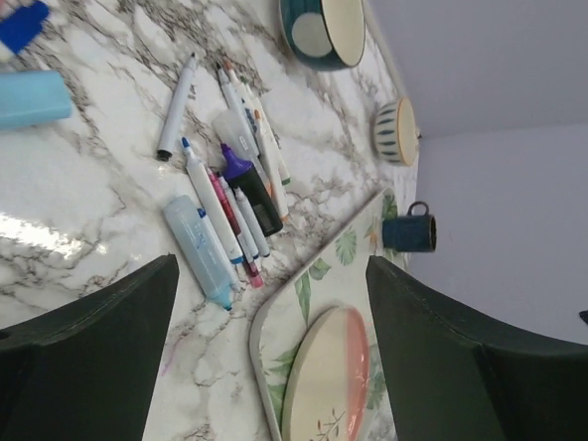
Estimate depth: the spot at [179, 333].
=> About 28.0 centimeters.
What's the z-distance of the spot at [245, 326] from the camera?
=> It's 34.6 centimeters away.
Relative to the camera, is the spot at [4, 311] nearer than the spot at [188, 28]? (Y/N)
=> Y.
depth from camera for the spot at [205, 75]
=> Depth: 30.2 centimeters.
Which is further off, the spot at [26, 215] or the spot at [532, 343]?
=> I'd go with the spot at [26, 215].
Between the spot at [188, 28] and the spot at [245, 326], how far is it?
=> Estimated: 24.8 centimeters.
